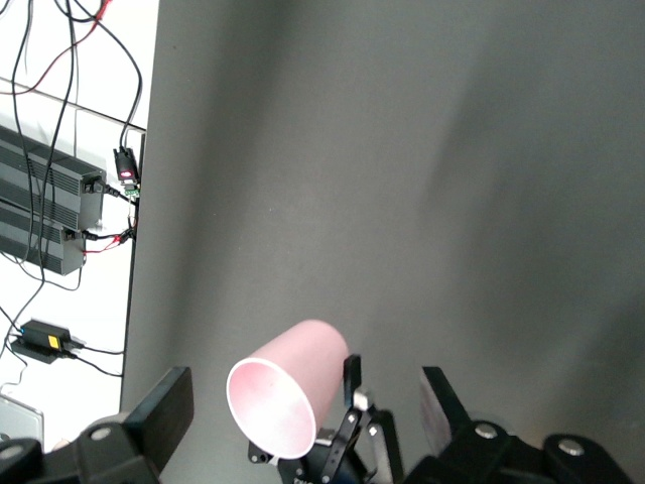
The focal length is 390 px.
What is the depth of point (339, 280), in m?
0.685
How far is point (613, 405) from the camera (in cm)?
66.0
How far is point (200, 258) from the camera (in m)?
0.729
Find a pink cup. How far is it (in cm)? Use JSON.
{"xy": [280, 388], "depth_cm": 35.3}
